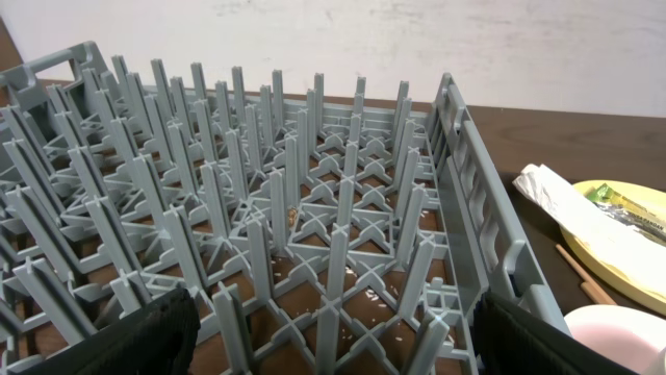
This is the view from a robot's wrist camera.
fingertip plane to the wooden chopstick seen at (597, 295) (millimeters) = 142
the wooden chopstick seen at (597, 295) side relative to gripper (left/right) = right
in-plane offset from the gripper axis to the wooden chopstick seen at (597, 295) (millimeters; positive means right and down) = (220, 132)
